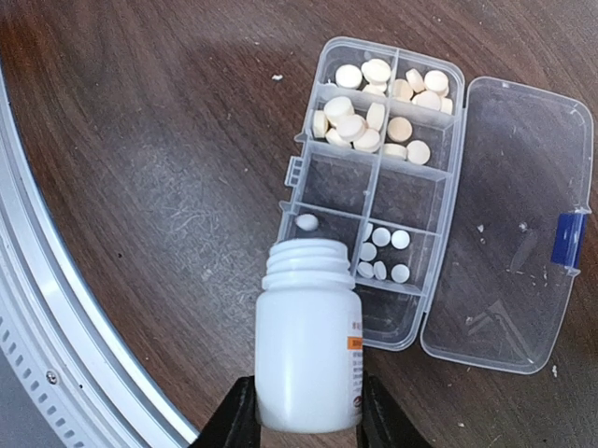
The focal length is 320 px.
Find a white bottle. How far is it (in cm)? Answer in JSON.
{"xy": [308, 319], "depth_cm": 8.0}
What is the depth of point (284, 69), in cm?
14.2
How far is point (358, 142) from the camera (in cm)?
12.2
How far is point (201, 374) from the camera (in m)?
0.145
